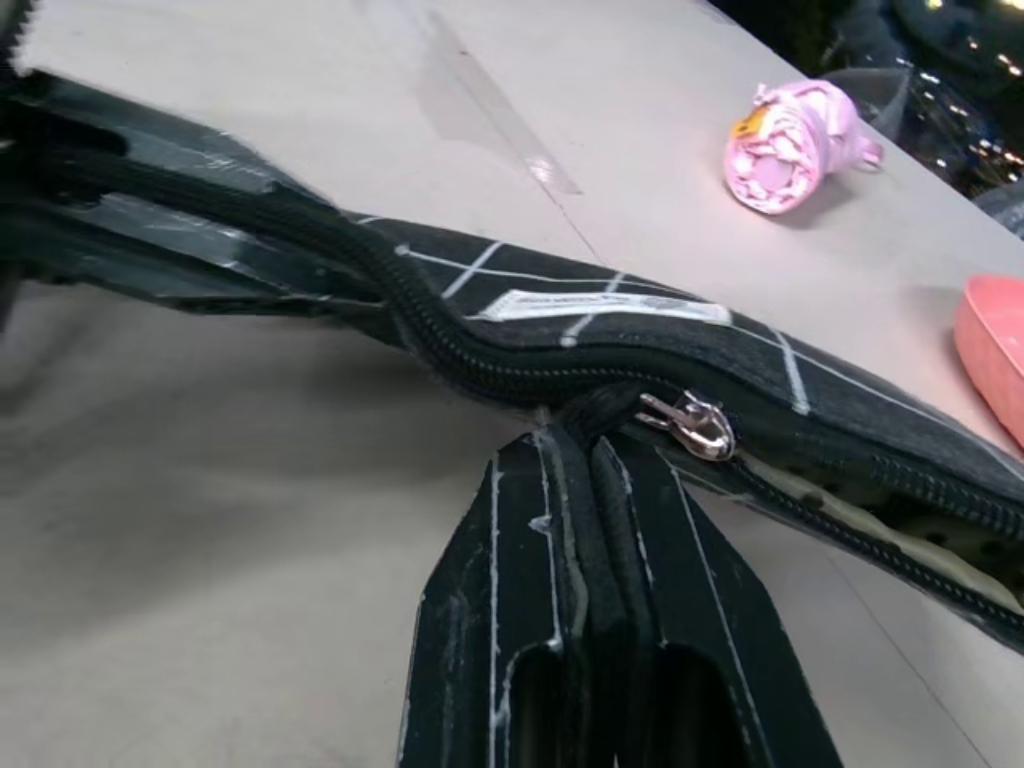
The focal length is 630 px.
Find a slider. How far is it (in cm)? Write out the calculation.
Location: (692, 426)
Edges: (640, 397), (735, 445)
Size in the image = √((735 − 640)² + (445 − 397)²) = 106 px
Actual size ≈ 1.6 cm
Depth = focal length × actual size ÷ size in the image = 630 × 1.6 ÷ 106 = 9.5 cm
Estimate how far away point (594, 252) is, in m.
0.278
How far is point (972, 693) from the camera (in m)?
0.182
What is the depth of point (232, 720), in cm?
12.3
